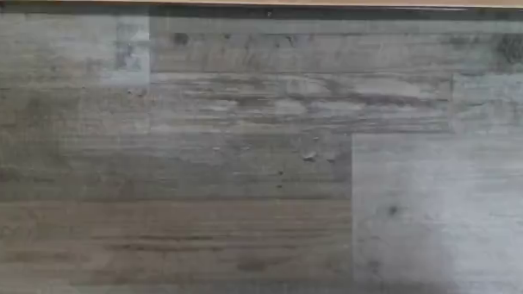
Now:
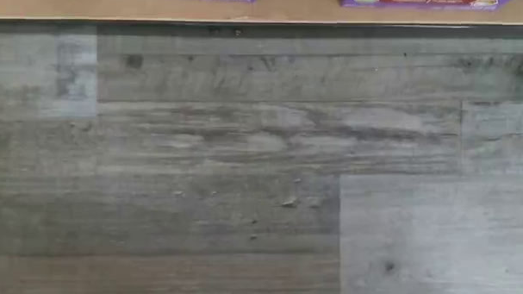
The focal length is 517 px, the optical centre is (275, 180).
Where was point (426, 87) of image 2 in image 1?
[424, 61]
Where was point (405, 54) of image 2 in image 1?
[406, 33]
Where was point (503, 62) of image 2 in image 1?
[486, 40]
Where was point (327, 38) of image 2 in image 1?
[341, 19]
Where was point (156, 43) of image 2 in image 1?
[199, 24]
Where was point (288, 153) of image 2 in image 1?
[308, 116]
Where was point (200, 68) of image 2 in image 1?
[235, 45]
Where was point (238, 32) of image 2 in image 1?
[269, 13]
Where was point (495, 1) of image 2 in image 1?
out of view
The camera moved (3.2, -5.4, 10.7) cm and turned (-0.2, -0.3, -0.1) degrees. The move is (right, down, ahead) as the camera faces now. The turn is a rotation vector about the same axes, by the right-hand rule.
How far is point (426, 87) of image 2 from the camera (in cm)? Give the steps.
In image 1: (424, 61)
Lens distortion: small
Without the rotation = (424, 61) rotated by (0.2, 0.3, 0.1) degrees = (427, 59)
Parallax in y = 59 - 87 = -28 px
Pixels from centre = 59 - 180 = -121 px
Depth = (focal length * move down - pixels from centre * move ahead) / parallax = (517 * (-5.4) - (-121) * 10.7) / (-28) = (-2791.8 - (-1294.7)) / (-28) = -1497.1 / (-28) = 53.5 cm
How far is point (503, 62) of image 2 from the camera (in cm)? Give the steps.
In image 1: (486, 40)
Lens distortion: small
Without the rotation = (486, 40) rotated by (0.2, 0.3, 0.1) degrees = (490, 38)
Parallax in y = 38 - 62 = -24 px
Pixels from centre = 38 - 180 = -142 px
Depth = (focal length * move down - pixels from centre * move ahead) / parallax = (517 * (-5.4) - (-142) * 10.7) / (-24) = (-2791.8 - (-1519.4)) / (-24) = -1272.4 / (-24) = 53.0 cm
